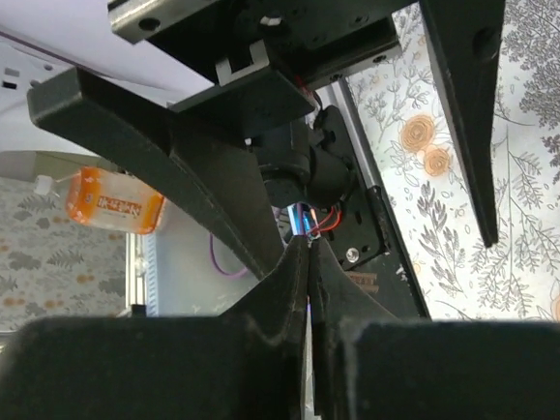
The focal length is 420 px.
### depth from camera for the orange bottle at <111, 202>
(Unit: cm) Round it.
Around 70 cm.

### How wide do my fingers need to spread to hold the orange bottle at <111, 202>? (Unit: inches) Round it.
Looks like 4 in.

